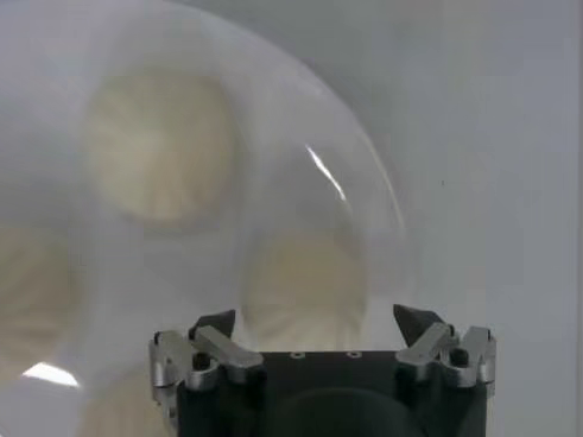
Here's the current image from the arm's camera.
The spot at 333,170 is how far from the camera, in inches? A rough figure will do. 10 inches.
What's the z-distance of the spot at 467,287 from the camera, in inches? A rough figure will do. 12 inches.
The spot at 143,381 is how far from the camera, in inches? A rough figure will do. 9 inches.
